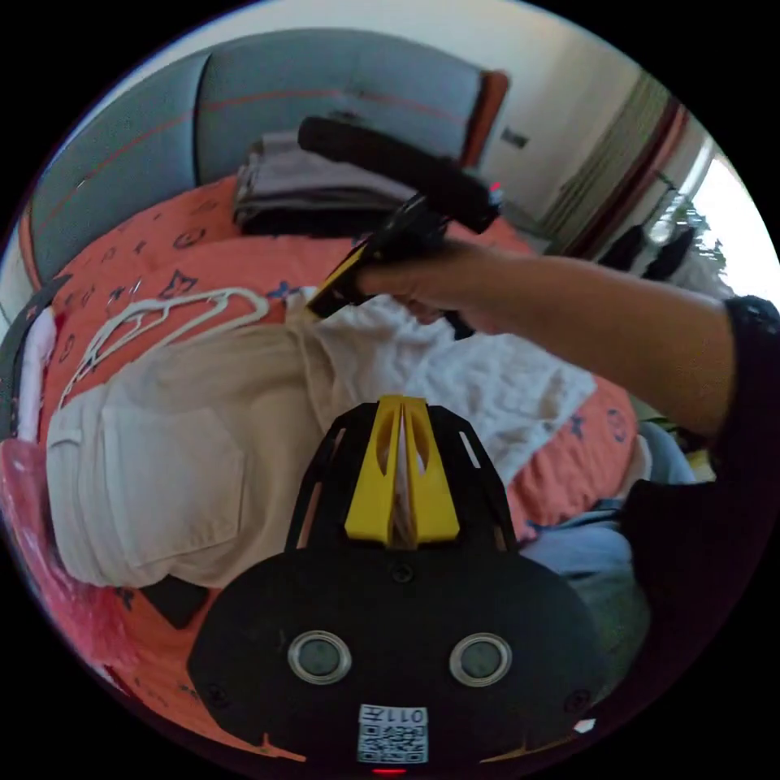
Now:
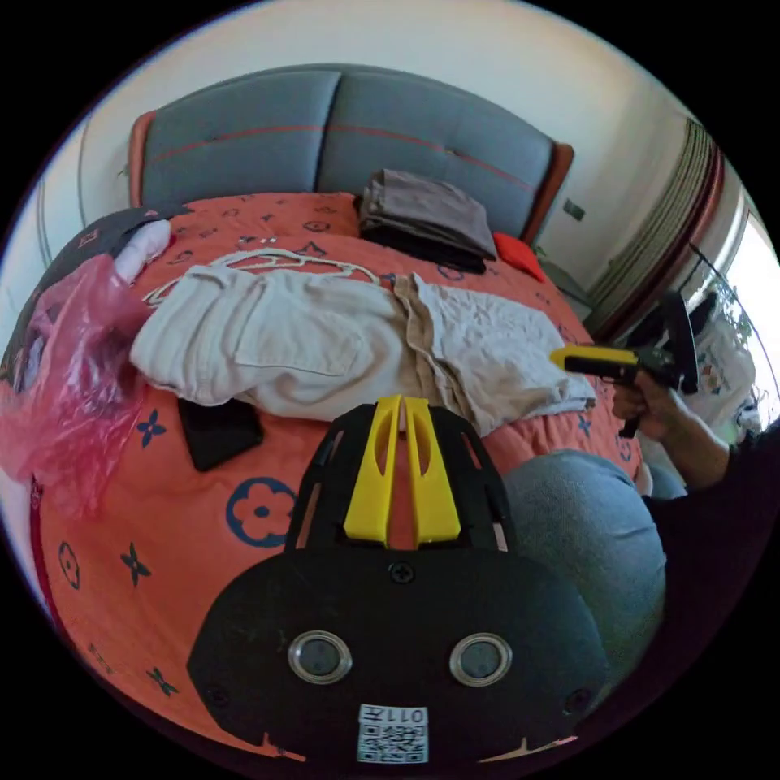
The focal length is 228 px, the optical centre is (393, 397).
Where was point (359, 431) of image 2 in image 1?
on the gripper
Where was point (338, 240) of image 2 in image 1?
[213, 251]
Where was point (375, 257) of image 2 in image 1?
[261, 260]
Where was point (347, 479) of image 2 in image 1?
on the gripper
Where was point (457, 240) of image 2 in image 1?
[371, 199]
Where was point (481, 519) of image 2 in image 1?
on the gripper
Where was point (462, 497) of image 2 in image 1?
on the gripper
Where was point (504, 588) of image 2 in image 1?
on the gripper
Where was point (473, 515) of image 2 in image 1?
on the gripper
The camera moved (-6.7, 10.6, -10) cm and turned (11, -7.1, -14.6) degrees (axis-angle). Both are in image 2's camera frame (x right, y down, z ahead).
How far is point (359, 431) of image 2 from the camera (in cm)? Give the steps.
Same point in image 1: it moves with the camera, so can't triangulate
Depth by eye ~ 9.6 cm
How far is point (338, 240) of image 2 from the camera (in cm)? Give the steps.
Same point in image 1: (213, 251)
Lens distortion: too large to triangulate
Depth by eye ~ 40.9 cm
